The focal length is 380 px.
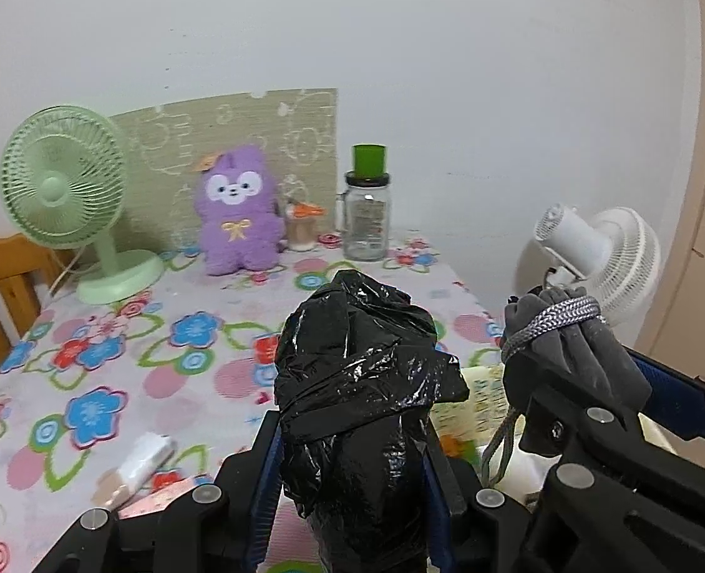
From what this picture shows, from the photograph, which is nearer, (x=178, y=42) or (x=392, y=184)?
(x=178, y=42)

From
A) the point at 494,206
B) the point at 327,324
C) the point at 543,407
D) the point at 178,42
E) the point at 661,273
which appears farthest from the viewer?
the point at 661,273

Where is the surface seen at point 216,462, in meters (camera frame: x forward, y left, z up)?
(0.289, 0.117, -0.149)

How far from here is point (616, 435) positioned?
0.060m

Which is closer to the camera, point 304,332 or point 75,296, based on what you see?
point 304,332

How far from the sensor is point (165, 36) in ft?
1.647

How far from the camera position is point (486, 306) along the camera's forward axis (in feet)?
2.964

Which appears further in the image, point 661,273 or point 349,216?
point 661,273

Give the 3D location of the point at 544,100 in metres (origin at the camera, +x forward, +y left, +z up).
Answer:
(0.677, -0.406, 0.406)

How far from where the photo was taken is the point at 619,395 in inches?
3.85

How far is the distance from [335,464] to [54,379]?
0.460m

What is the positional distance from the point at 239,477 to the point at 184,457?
10.51 inches

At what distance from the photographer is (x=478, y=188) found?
2.474 feet

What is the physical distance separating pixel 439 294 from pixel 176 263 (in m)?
0.449

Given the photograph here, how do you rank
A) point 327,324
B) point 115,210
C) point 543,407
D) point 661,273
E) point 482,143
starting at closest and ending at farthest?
point 543,407
point 327,324
point 115,210
point 482,143
point 661,273

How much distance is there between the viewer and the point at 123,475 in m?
0.250

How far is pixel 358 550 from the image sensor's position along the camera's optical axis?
0.081 m

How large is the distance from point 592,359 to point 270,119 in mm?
646

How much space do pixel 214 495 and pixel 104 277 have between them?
0.626 metres

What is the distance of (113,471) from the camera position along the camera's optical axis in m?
0.252

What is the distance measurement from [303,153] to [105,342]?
18.00 inches

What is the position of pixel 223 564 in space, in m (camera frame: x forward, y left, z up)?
(0.056, 0.025, -0.052)

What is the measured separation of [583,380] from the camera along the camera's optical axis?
0.329 ft
